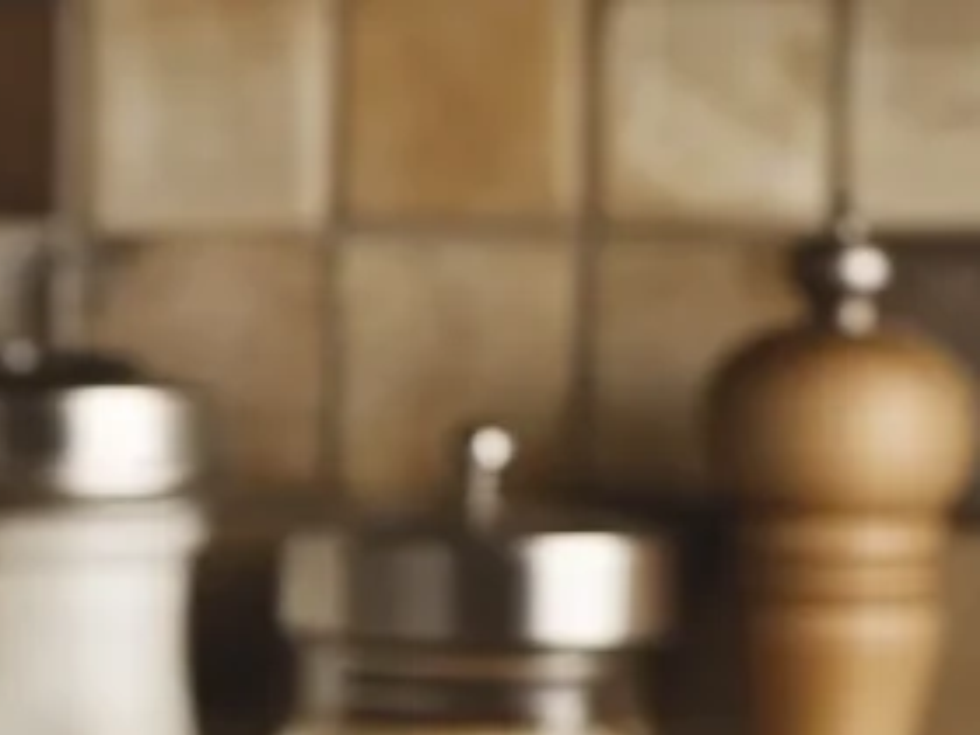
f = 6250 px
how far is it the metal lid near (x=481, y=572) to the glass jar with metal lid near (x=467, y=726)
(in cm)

3.6

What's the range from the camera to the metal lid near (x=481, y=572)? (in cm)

127.3

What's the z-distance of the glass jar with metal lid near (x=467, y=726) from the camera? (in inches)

50.9

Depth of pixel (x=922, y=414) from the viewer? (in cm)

131.0

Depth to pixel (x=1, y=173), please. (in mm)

1396

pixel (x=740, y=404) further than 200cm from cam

no

